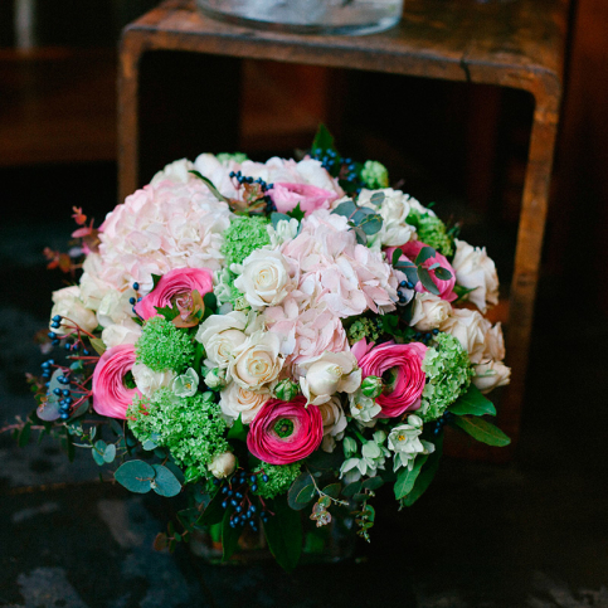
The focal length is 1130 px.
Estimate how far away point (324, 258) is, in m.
0.820
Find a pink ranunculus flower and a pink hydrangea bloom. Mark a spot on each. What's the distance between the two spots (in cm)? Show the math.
Pink ranunculus flower: pixel (285, 431), depth ≈ 80.8 cm
Pink hydrangea bloom: pixel (163, 233), depth ≈ 86.8 cm
Gap across the image ≈ 17.3 cm
Depth gap = 86.8 − 80.8 = 6.0 cm
Total distance = √(gap across the image² + depth gap²) = √(17.3² + 6.0²) = 18.3 cm
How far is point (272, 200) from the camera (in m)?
0.895
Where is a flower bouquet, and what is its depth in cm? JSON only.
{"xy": [271, 343], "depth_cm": 78.9}
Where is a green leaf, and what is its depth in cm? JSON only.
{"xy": [285, 534], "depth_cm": 85.2}
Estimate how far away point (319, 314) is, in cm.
80.6
